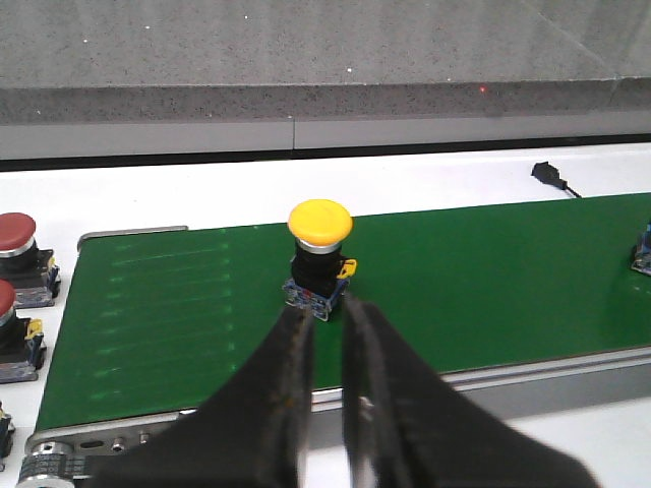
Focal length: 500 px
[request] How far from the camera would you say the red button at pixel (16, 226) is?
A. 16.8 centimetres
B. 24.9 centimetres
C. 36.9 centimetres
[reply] C.
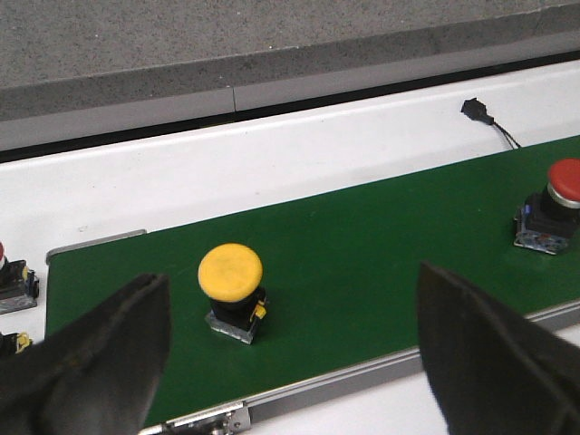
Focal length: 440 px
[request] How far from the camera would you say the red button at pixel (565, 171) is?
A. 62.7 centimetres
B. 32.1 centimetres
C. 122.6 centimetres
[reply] B.
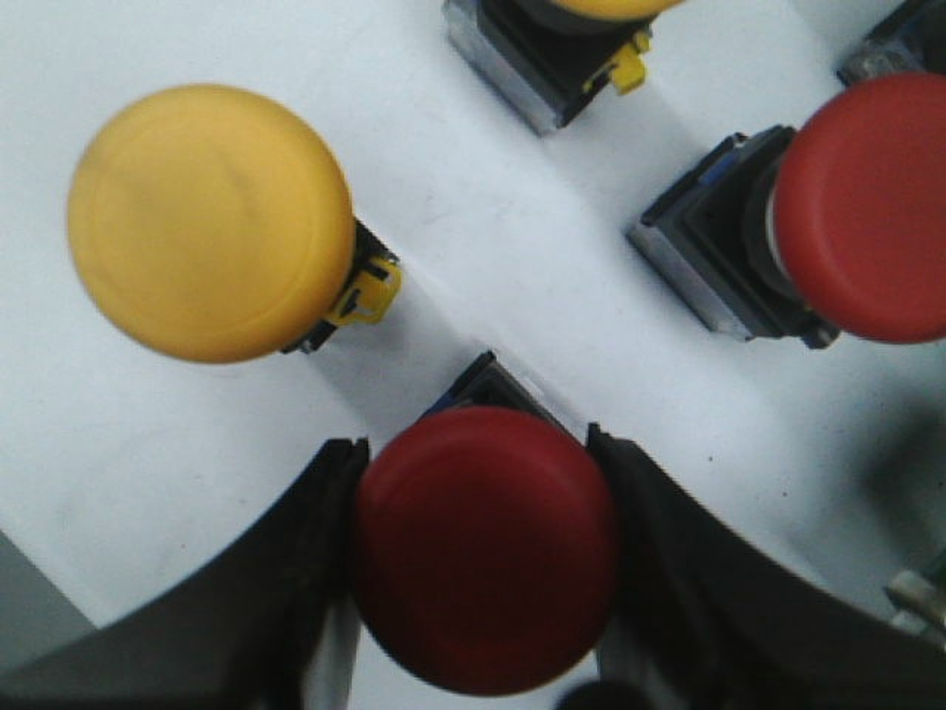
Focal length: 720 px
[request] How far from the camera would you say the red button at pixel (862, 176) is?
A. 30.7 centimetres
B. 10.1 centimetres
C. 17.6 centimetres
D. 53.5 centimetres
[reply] B.
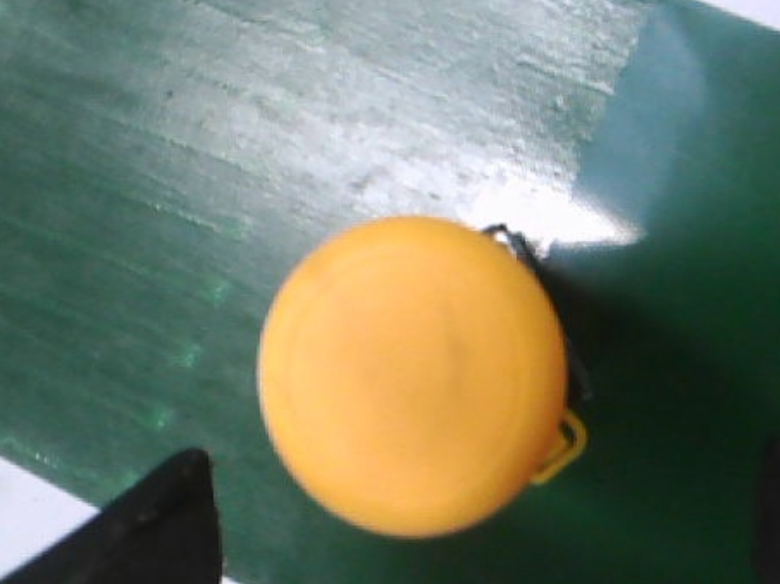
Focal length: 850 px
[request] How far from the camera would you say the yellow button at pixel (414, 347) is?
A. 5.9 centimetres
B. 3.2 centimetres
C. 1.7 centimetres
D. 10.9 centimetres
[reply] D.
